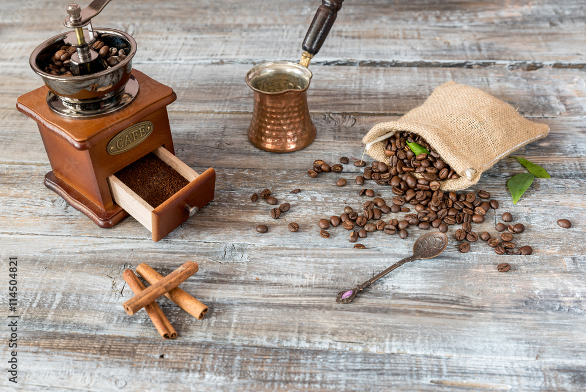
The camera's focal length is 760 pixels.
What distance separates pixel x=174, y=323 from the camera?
The camera is 25.6 in from pixel x=174, y=323.
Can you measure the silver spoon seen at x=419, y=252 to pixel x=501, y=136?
roughly 6.4 in
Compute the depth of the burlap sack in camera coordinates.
Roughly 29.8 in from the viewpoint.
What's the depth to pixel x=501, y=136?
30.2 in from the camera.
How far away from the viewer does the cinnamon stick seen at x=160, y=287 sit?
Depth: 25.5 in.
